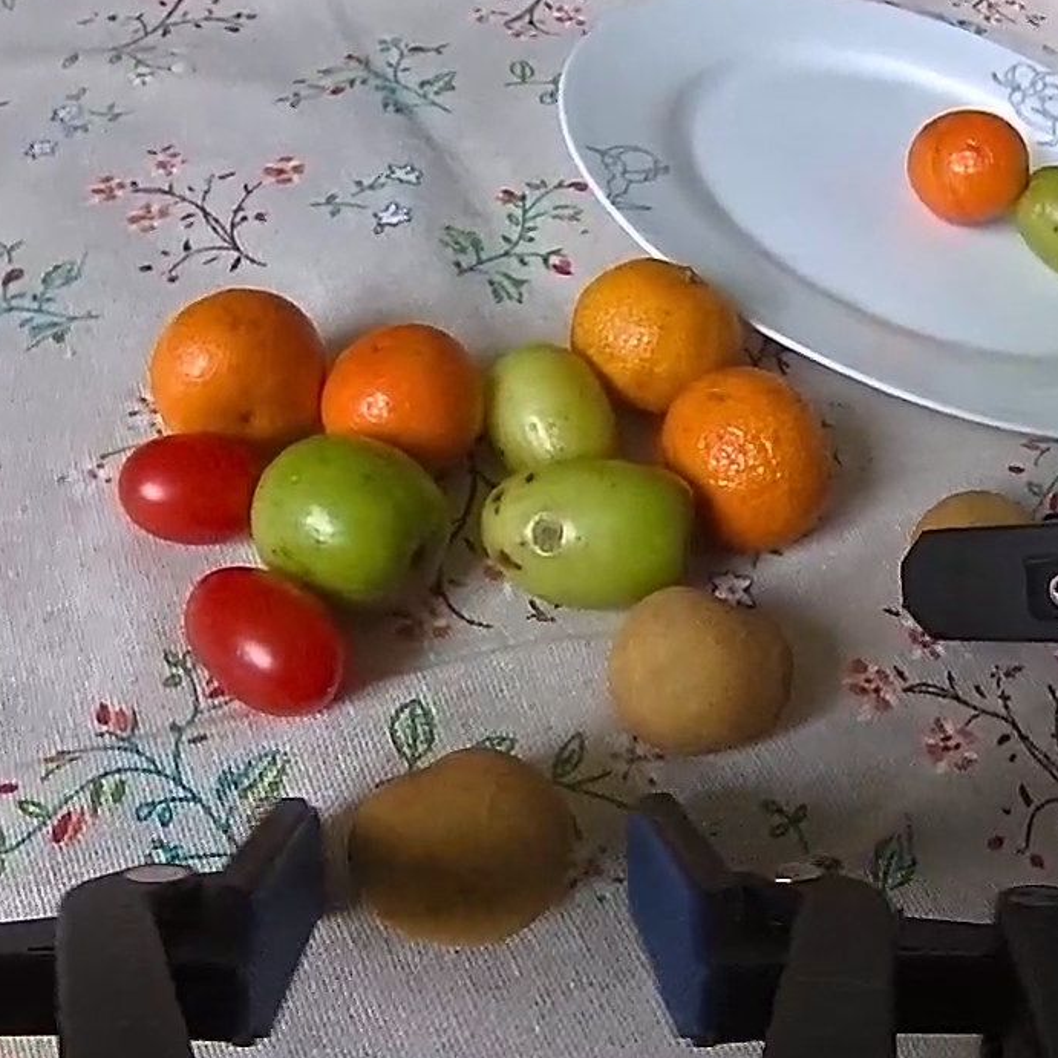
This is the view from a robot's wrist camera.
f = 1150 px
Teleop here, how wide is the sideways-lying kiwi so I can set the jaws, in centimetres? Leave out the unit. 3.0
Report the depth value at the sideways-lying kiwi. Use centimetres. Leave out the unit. 14.2
